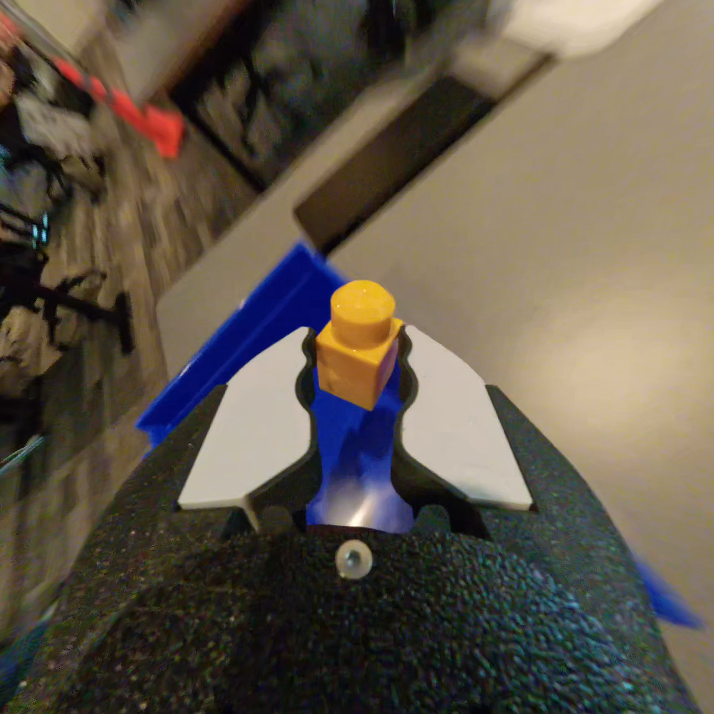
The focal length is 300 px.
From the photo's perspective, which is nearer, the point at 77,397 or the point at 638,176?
the point at 638,176

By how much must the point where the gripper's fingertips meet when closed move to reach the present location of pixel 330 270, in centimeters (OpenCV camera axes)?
(-1.9, -5.4, 7.7)

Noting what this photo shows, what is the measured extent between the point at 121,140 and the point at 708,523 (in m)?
4.655

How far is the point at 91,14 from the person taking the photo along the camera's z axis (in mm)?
4517

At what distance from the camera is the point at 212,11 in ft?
3.254

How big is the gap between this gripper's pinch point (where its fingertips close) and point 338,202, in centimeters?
29.7

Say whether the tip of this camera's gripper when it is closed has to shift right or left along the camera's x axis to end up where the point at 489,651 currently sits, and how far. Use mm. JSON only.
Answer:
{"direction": "right", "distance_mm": 18}

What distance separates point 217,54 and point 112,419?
1.911 m

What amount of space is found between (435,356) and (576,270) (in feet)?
0.686

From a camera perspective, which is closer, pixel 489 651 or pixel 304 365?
pixel 489 651

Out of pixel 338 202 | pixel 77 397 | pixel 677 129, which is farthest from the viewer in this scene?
pixel 77 397

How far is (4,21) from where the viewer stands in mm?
3239

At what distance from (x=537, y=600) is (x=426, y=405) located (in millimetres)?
48

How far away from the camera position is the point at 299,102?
189.9cm

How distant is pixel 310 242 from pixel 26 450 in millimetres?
2885

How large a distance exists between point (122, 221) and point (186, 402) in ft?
10.534

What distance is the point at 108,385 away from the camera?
192.3 cm

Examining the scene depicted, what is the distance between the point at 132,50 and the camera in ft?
4.205

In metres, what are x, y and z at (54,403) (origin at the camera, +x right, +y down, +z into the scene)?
(-2.193, 0.335, 2.169)

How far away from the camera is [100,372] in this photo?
2.015 m

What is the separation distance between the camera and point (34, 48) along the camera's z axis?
11.264ft

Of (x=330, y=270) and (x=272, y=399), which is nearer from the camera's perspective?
(x=272, y=399)

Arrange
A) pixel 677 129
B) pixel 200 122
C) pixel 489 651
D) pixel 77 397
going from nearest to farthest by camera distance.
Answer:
pixel 489 651 → pixel 677 129 → pixel 200 122 → pixel 77 397

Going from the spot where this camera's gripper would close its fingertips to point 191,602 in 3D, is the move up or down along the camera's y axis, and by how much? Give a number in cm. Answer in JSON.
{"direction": "down", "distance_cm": 4.6}

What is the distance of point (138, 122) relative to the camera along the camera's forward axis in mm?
2285

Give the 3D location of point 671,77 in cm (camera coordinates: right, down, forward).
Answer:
(25.8, -23.0, 24.6)

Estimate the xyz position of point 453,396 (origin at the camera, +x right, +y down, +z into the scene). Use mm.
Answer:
(29, 12, 90)
